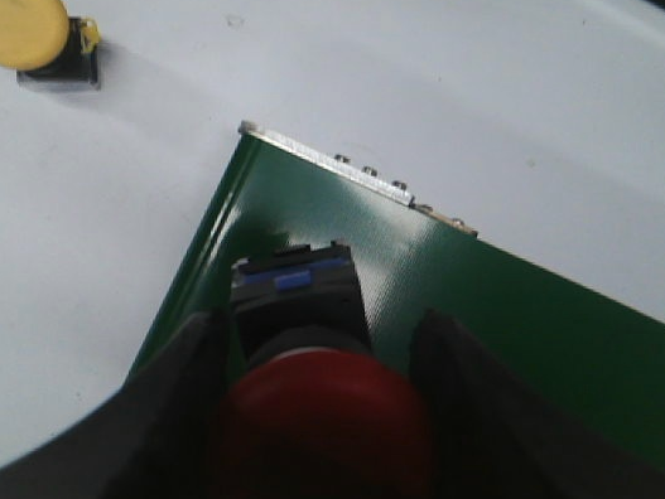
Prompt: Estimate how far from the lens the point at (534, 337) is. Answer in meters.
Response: ~0.274 m

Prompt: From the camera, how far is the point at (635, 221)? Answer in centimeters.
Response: ~35.5 cm

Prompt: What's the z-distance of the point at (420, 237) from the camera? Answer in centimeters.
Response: ~26.6 cm

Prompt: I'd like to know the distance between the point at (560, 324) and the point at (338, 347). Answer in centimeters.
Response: ~18.3 cm

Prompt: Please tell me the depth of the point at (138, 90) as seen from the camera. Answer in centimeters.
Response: ~31.5 cm

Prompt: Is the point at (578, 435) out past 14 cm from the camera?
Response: no

